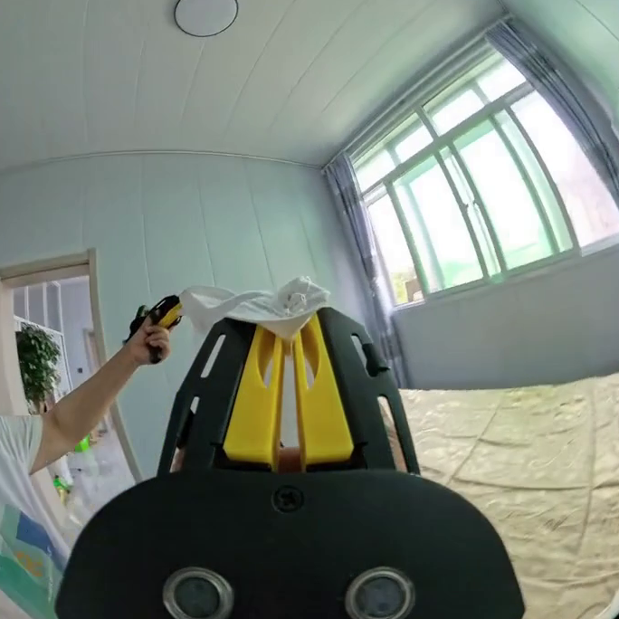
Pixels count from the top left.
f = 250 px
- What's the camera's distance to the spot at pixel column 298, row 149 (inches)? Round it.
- 112 inches
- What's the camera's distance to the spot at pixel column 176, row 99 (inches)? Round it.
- 62 inches
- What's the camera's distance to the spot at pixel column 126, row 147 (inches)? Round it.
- 75 inches
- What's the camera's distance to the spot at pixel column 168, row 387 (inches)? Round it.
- 74 inches
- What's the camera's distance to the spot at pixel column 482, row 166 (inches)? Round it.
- 69 inches
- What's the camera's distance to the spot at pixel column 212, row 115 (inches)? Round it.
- 76 inches
